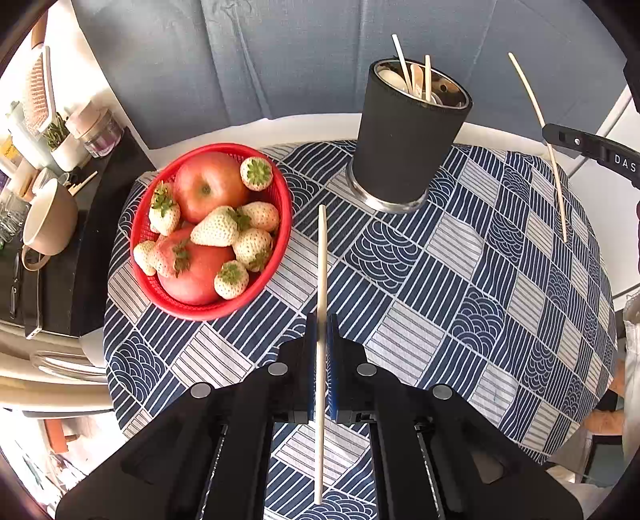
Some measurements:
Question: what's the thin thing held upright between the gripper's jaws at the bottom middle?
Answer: a wooden chopstick

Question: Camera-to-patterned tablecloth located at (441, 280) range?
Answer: 0.270m

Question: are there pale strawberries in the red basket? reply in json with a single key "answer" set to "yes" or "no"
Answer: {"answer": "yes"}

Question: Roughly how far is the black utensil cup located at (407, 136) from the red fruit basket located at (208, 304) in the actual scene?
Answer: 0.240m

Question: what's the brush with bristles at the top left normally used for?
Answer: it's normally used for brushing hair.

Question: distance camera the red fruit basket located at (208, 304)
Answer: 0.206m

